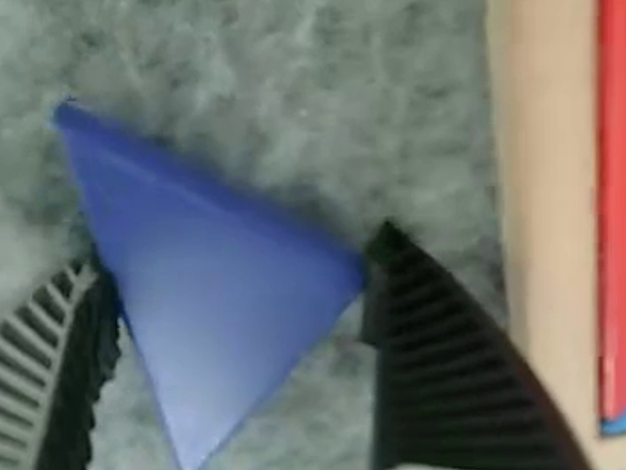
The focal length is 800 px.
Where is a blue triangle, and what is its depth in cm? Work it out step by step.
Pixel: (231, 286)
Edges: (119, 292), (300, 223)
Size in the image = sqrt((300 - 119)^2 + (292 - 223)^2) = 194 px
Physical size: about 2.6 cm
Distance from the camera = focal length * physical size / size in the image = 800 * 2.6 / 194 = 10.7 cm
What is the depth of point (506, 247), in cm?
10.9
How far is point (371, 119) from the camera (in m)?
0.098
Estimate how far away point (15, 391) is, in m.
0.091
